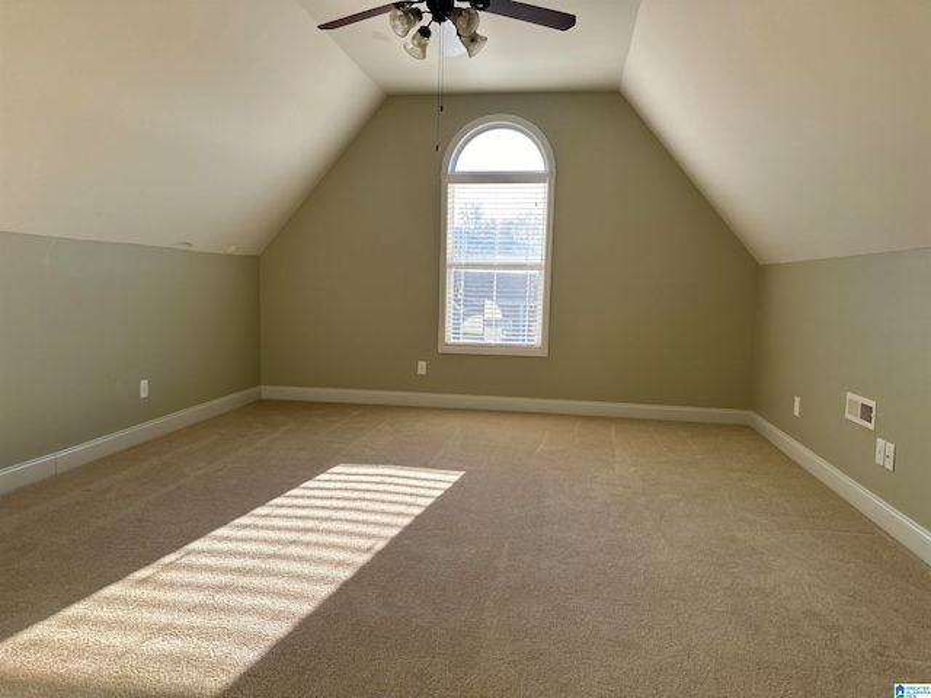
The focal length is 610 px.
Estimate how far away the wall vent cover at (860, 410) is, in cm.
322.1
